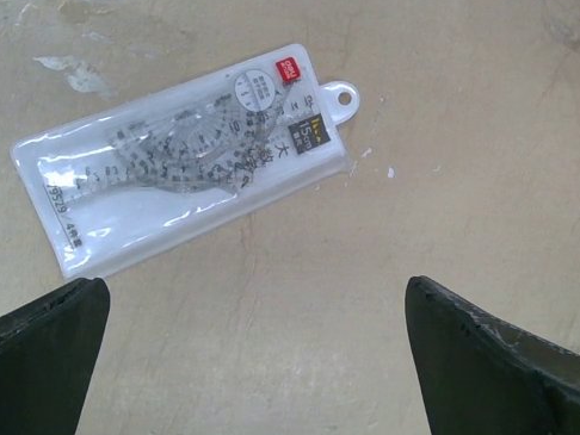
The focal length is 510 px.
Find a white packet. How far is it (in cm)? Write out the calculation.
Position in the image: (179, 173)
Edges: (39, 219), (351, 85)
Apparent size = sqrt((351 - 39)**2 + (219 - 85)**2) = 340 px
True size ~ 19.3 cm
Depth = focal length * true size / apparent size = 510 * 19.3 / 340 = 28.9 cm
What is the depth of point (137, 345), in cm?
28.3
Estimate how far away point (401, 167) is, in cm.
34.0
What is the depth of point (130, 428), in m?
0.283
